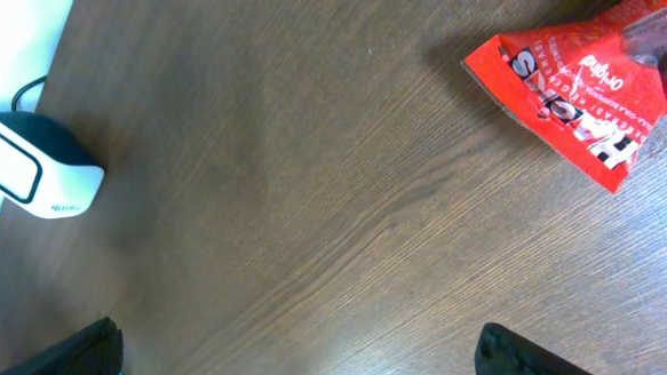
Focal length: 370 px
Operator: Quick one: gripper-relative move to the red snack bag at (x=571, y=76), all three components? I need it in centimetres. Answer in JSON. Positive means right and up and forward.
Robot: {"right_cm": 15.4, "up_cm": 5.1, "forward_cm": 14.9}
